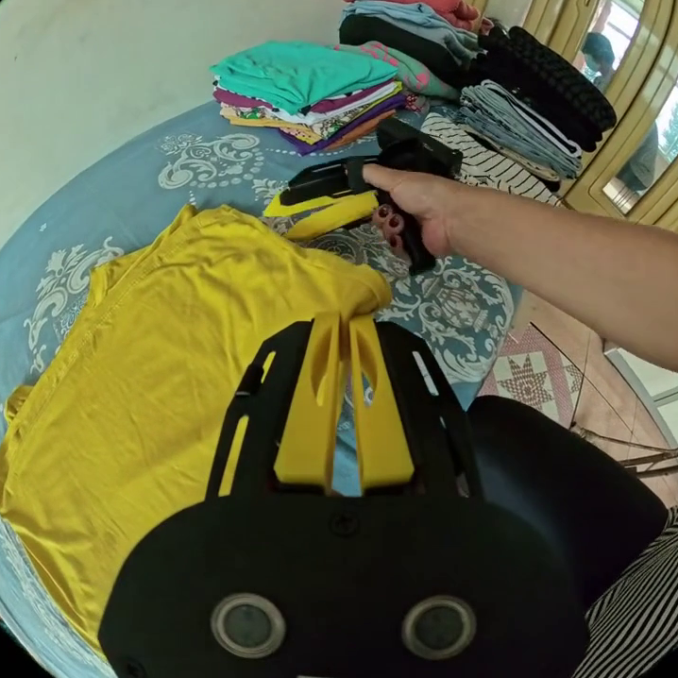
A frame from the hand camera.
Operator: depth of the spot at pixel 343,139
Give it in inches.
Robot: 27.3 inches or so.
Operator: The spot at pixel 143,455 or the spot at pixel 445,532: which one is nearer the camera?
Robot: The spot at pixel 445,532 is nearer the lens.
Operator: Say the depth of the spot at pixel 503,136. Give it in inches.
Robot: 28.0 inches from the camera.
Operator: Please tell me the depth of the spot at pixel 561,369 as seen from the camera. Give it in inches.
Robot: Estimated at 56.2 inches.
